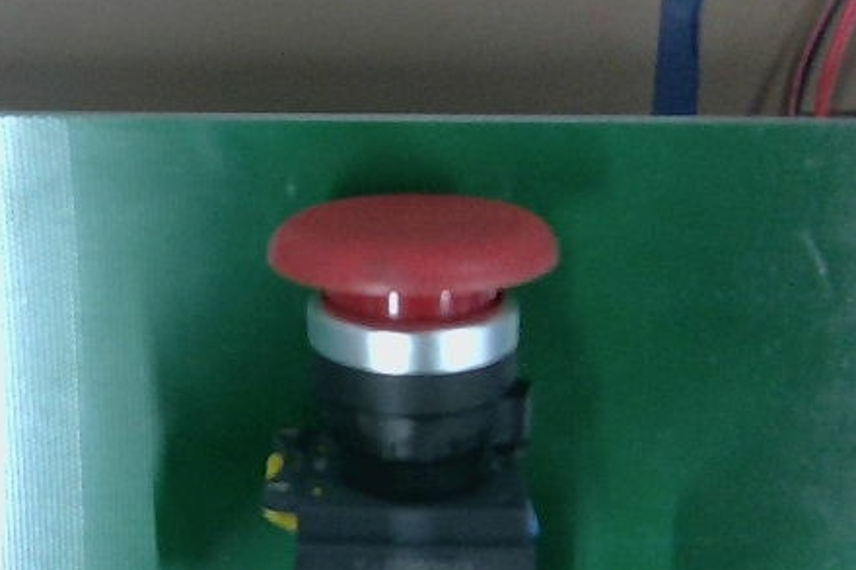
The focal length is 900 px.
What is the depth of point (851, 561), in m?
0.151
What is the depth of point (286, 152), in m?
0.143
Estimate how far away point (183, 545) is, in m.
0.158
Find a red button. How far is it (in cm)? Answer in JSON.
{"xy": [392, 257], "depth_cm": 12.4}
